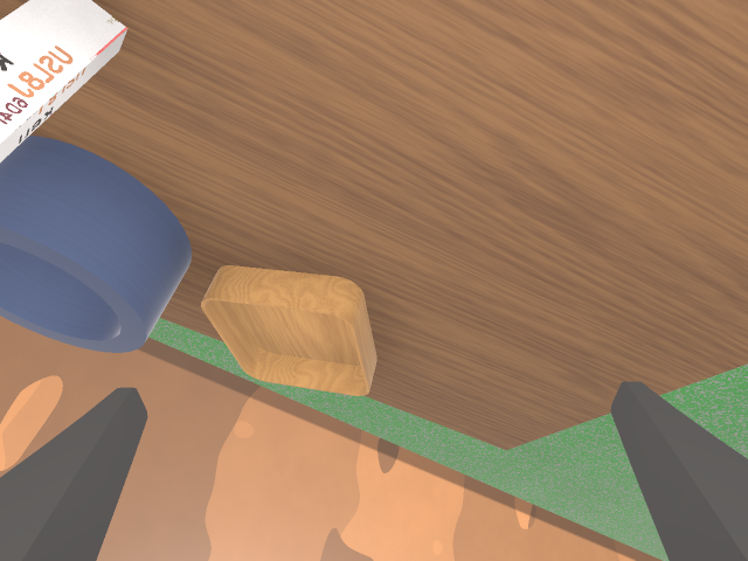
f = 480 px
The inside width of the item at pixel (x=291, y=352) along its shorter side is 3.1 inches.
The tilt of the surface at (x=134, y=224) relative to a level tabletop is 90°.
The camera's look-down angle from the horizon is 36°.
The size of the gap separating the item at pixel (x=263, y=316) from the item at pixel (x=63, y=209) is 0.6 inches.
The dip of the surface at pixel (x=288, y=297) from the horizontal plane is 90°.
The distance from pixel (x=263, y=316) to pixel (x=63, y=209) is 4.7 inches.
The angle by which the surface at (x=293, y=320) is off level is 0°.
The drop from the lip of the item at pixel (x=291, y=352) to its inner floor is 0.8 inches.
